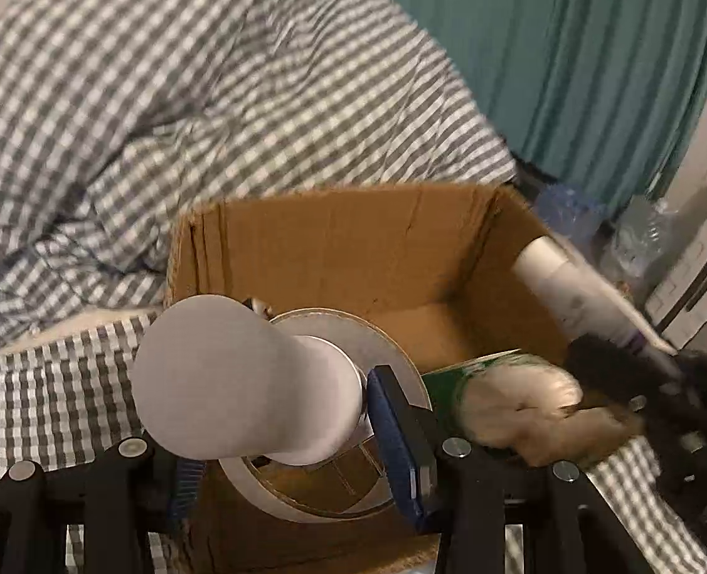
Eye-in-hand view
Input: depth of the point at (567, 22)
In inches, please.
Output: 59.7in.
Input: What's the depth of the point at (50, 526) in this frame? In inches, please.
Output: 1.9in.
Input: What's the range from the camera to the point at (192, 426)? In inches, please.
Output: 2.5in.
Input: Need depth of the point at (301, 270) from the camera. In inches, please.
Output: 11.9in.
